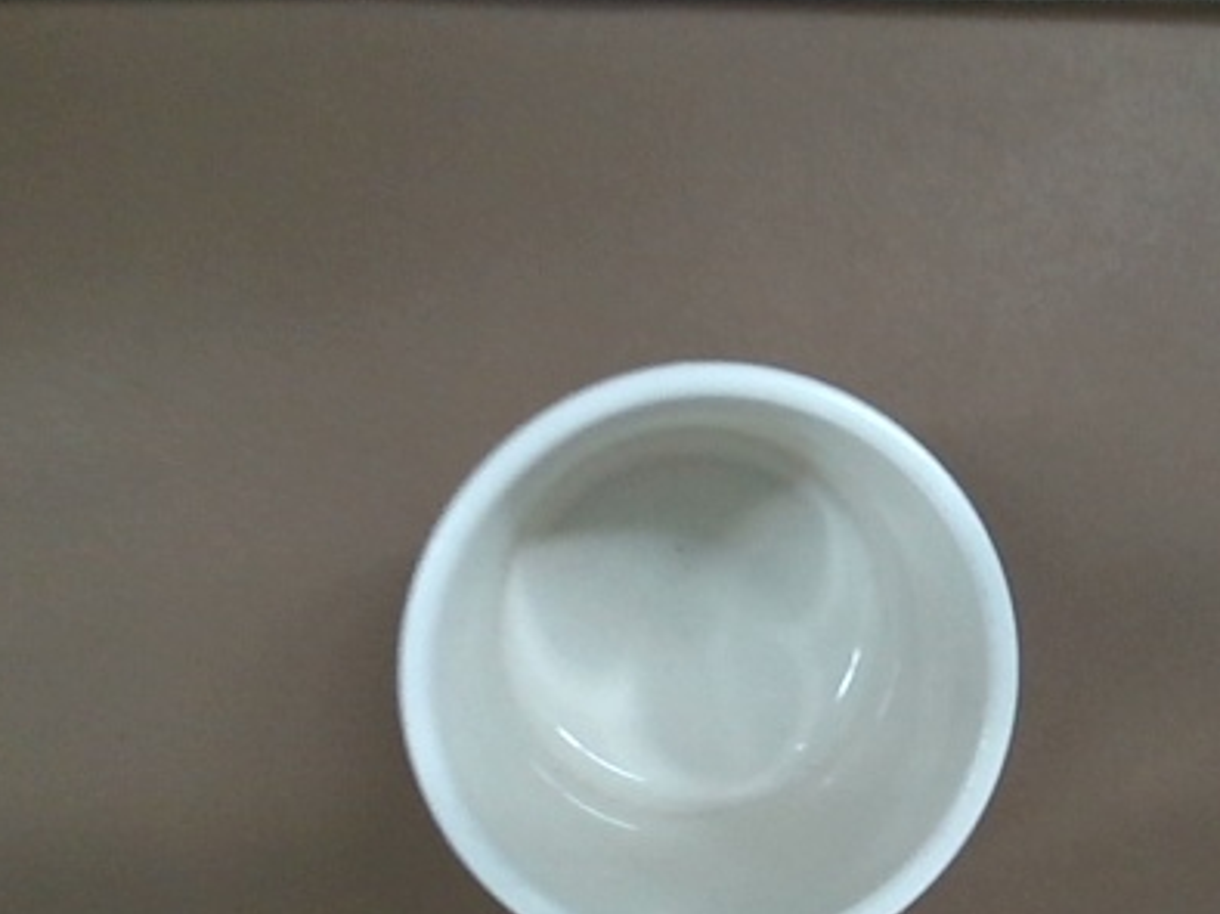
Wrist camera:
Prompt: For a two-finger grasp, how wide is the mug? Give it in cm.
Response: 9.7 cm

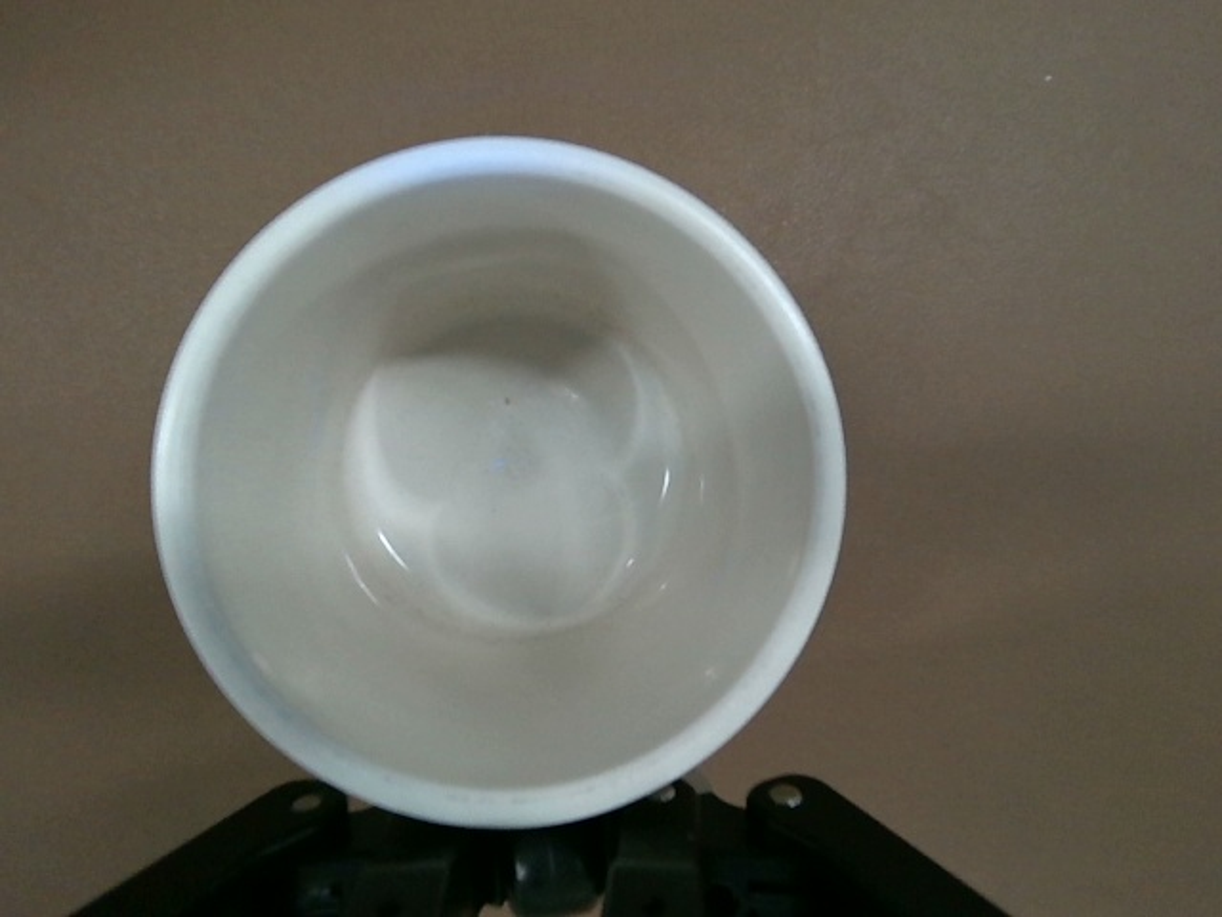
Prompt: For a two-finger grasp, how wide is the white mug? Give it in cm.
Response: 9.6 cm

